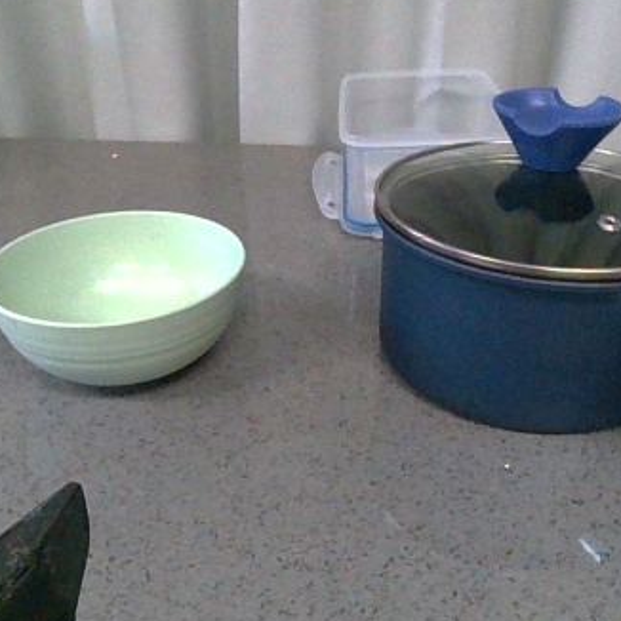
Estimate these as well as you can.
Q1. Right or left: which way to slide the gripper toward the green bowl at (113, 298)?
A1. left

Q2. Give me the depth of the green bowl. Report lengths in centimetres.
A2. 45.0 cm

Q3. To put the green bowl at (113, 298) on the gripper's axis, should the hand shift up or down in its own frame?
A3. down

